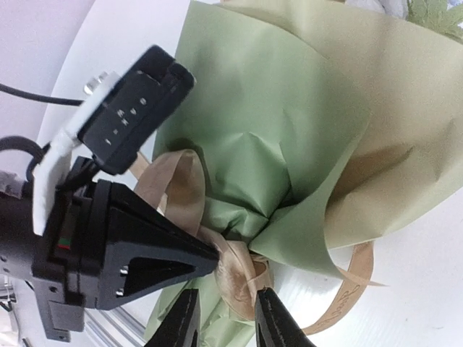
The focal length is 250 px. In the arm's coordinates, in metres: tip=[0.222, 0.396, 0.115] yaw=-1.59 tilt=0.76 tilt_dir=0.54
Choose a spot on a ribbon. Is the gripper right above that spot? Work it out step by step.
Ribbon: at (235, 271)
Where the gripper would land: (291, 255)
Error right in the picture ≈ -0.023 m
Error up in the picture ≈ -0.001 m
Picture right, in the arm's axes = (cos(yaw), sin(yaw)) = (cos(-1.59), sin(-1.59)) = (-0.019, -1.000)
Picture up, in the arm's axes = (-sin(yaw), cos(yaw)) = (1.000, -0.019)
Move = error right × picture right + error up × picture up = -0.023 × (-0.019, -1.000) + (-0.001) × (1.000, -0.019) = (-0.001, 0.023) m
Target = tip + move = (0.222, 0.396) + (-0.001, 0.023) = (0.221, 0.419) m
Length of the move = √((-0.001)² + 0.023²) = 0.023 m
Lined up (within 0.02 m)? 0.023 ≥ 0.02, so no
